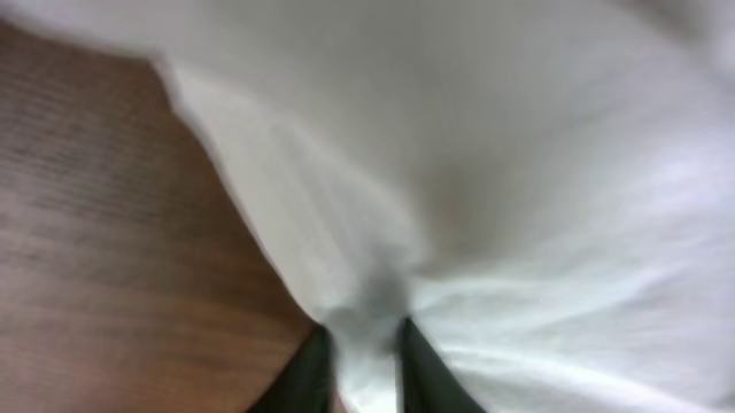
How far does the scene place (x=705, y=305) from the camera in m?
0.100

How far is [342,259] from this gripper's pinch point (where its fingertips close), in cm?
2.3

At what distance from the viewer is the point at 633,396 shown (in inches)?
4.41

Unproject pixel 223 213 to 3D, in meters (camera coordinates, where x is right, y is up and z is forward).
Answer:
(-0.033, -0.001, 0.083)

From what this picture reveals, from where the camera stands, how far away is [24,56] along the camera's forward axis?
7.1 centimetres

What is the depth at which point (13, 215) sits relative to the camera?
3.25 inches

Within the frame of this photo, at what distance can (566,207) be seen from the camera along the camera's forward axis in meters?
0.087

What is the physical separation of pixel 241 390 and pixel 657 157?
0.395 feet

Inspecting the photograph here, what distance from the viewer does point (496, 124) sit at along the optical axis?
79mm

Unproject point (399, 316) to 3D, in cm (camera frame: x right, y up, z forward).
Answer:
(0.8, -2.8, 9.5)

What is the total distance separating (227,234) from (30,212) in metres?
0.044

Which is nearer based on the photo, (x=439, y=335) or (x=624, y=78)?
(x=624, y=78)

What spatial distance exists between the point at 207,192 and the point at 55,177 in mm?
33

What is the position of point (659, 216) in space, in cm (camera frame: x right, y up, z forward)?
(7.0, -0.2, 8.9)

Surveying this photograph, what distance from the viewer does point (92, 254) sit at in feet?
0.285

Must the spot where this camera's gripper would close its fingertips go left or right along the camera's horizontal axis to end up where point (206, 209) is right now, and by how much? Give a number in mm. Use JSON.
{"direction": "left", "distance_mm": 35}

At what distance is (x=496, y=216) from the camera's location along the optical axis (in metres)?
0.087

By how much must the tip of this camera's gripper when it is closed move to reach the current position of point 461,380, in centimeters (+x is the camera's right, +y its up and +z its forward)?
(2.7, -1.5, 0.9)

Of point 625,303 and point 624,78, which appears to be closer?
point 624,78

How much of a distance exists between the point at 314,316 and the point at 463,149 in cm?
5.4

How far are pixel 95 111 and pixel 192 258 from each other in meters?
0.037

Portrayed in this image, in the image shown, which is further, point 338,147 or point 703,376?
point 703,376

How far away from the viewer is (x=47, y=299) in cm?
9.1

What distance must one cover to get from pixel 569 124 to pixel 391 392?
8.3cm
